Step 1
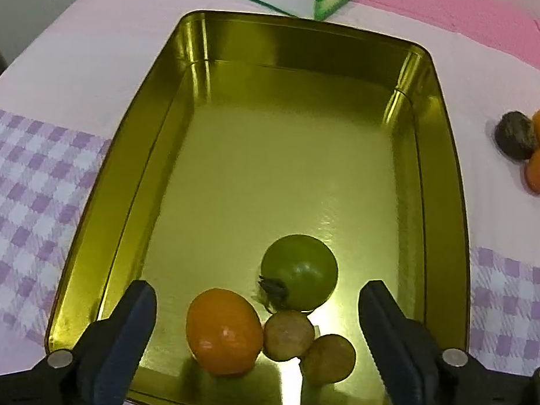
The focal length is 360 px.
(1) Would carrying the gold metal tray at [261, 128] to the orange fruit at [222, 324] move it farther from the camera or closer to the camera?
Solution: Closer
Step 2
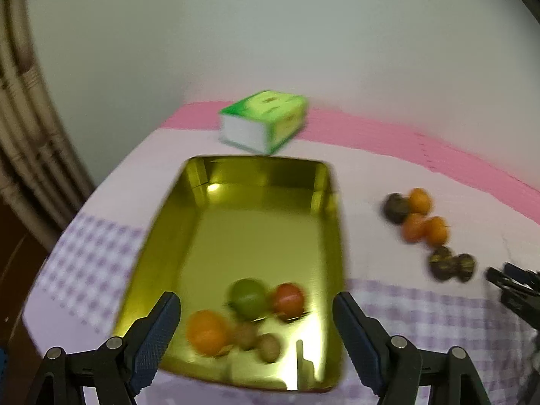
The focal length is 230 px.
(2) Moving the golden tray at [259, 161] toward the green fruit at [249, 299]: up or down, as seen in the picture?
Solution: Down
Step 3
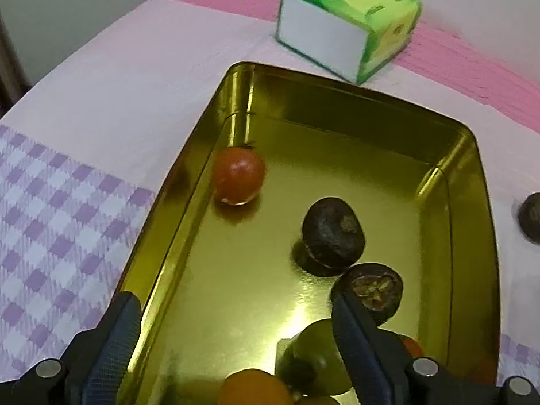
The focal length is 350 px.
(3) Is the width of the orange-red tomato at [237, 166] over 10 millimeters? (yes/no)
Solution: Yes
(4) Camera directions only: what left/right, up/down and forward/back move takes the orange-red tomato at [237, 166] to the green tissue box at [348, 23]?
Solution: 92 millimeters right, then 127 millimeters up, then 54 millimeters forward
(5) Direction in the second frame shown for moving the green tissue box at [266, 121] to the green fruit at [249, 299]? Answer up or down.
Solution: Down
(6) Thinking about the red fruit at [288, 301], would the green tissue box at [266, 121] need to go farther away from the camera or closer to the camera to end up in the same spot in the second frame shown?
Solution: Closer
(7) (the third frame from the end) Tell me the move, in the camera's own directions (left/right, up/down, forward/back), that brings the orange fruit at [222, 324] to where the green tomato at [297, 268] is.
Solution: 32 millimeters right, then 21 millimeters up, then 13 millimeters forward
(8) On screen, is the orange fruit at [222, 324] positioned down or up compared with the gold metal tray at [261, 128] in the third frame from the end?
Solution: Down
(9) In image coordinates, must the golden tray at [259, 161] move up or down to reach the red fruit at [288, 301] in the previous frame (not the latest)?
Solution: Down
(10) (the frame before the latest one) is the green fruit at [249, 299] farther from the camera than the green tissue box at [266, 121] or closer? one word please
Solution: Closer
